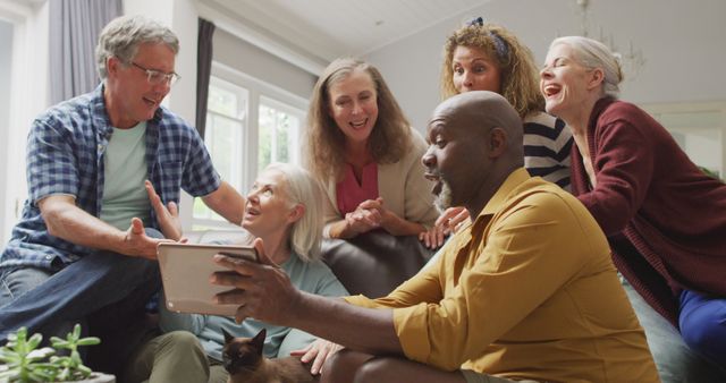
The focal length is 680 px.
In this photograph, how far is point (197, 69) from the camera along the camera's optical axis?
5.53 m

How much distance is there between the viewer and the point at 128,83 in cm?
219

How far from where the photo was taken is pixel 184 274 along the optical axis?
1.37 metres

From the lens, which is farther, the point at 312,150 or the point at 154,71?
the point at 312,150

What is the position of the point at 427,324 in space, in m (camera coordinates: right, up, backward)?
(0.11, -0.23, -1.20)

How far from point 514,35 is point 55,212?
163 centimetres

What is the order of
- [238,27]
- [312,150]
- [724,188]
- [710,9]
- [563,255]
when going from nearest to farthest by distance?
[563,255]
[724,188]
[312,150]
[238,27]
[710,9]

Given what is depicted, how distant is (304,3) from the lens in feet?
21.3

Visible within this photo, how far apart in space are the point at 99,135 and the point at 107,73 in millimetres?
226

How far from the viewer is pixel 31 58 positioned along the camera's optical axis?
179 inches

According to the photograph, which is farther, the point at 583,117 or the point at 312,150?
the point at 312,150

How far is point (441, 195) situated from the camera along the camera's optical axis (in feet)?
4.75

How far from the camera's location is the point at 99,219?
2.10 metres

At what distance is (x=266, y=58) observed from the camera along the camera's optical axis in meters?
6.80

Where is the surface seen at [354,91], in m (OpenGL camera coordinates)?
(-0.03, 0.39, -2.63)

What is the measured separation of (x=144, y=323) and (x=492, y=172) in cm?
127

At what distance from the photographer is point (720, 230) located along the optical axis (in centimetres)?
176

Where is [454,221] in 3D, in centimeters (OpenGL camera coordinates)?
(28, -9, -209)

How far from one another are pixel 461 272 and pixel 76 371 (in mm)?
758

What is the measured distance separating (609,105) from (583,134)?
0.15m

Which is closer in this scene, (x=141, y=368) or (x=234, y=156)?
(x=141, y=368)

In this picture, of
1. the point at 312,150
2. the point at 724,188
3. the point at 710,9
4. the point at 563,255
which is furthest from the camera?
the point at 710,9

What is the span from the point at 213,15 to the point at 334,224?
3.68m
